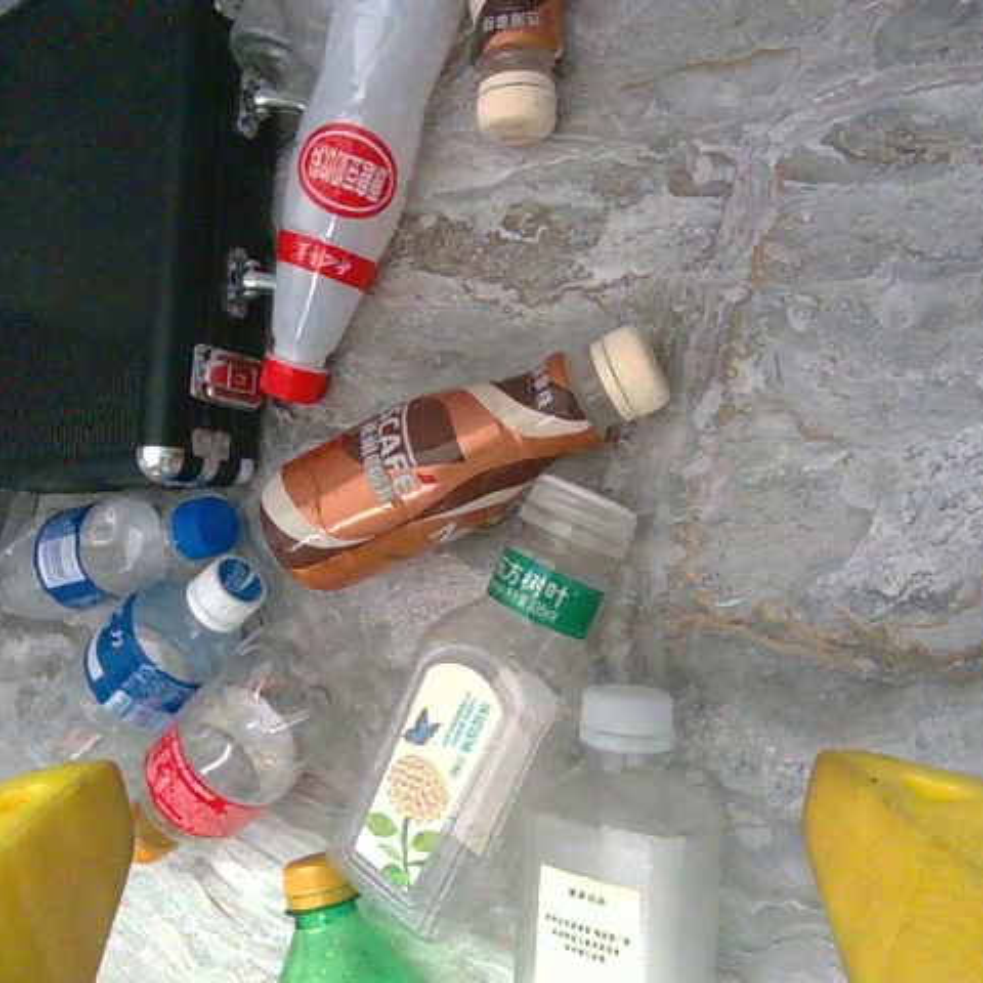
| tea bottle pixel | (488, 717) |
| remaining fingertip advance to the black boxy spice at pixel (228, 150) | not in view |
